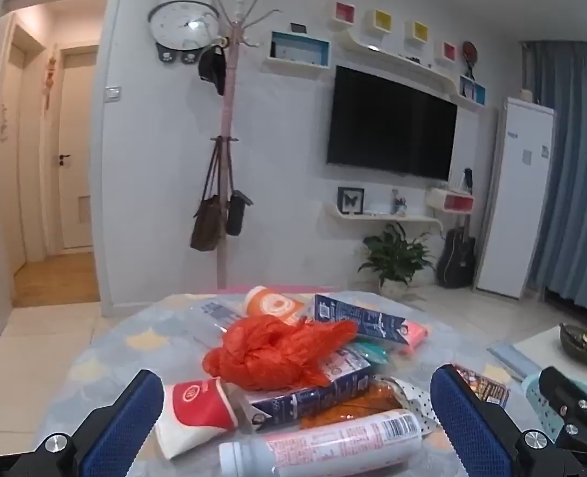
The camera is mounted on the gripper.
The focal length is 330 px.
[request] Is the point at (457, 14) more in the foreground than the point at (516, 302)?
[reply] yes
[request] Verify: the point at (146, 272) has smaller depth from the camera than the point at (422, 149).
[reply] yes
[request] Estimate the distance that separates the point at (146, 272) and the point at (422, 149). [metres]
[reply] Somewhere around 1.98 meters.
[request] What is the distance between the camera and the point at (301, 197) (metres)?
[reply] The camera is 2.01 meters from the point at (301, 197).
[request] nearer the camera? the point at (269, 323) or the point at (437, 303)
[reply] The point at (269, 323) is nearer.
